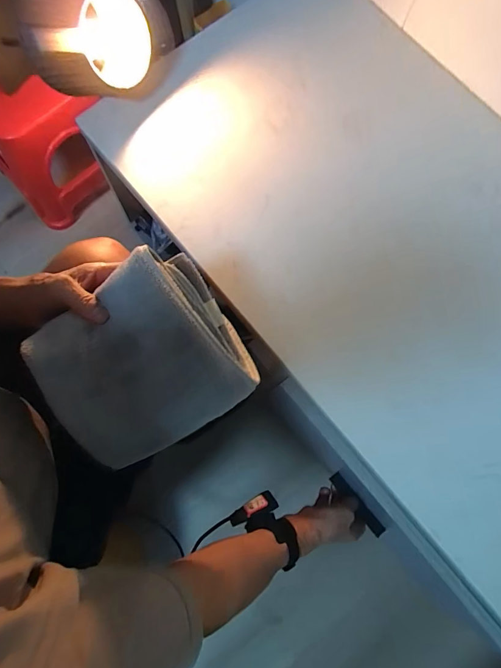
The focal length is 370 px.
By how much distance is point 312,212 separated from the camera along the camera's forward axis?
54.5cm

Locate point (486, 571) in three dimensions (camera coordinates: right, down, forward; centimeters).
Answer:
(28.8, 29.3, 45.4)

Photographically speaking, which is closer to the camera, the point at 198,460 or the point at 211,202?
the point at 211,202

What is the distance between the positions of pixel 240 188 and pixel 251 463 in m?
0.63

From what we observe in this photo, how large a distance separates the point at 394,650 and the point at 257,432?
0.55 meters

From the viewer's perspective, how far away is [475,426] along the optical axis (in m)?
0.50

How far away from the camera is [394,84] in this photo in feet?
1.86

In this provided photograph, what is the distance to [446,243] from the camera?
545 millimetres

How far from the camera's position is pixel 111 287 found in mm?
348

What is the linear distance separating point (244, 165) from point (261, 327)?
243mm

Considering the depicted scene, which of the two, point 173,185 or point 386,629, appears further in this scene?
point 386,629

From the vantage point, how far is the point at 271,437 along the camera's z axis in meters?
0.89

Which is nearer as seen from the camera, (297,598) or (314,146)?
(314,146)

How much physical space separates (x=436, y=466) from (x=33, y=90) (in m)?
0.98

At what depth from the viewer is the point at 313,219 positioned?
543 millimetres

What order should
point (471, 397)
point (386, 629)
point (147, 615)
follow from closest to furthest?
point (147, 615), point (471, 397), point (386, 629)

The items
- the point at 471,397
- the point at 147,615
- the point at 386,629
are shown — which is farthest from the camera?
the point at 386,629

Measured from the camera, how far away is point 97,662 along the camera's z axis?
21.9 centimetres

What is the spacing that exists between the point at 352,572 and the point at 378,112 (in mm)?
907

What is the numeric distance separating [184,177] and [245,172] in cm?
9.1

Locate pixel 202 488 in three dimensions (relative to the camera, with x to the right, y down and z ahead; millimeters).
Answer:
(-119, 379, 866)

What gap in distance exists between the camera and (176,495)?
859 mm

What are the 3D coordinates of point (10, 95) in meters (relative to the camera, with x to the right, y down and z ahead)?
(-0.489, -0.482, 0.742)
